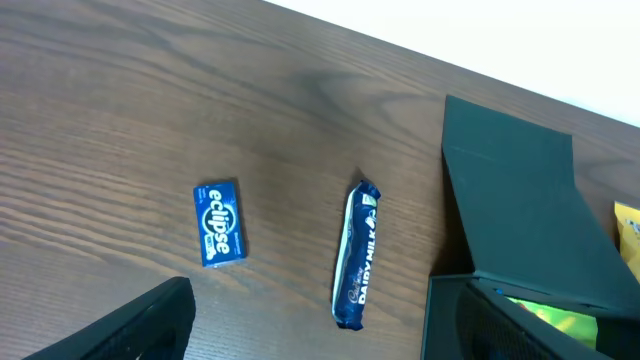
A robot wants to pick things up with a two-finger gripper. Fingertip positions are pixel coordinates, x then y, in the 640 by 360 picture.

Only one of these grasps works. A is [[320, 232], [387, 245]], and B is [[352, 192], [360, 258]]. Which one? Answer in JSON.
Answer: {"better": "A", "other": "too_narrow"}

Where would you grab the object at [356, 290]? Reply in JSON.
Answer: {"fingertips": [[329, 246], [376, 256]]}

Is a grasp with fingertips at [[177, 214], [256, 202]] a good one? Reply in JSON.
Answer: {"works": true}

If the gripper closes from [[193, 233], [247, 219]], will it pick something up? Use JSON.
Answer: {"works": true}

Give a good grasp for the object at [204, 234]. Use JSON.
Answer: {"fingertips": [[188, 231], [250, 220]]}

